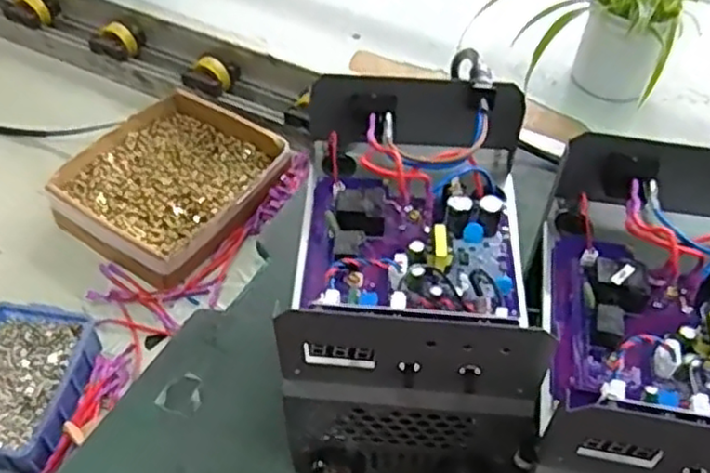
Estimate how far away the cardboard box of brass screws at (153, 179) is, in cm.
77.5
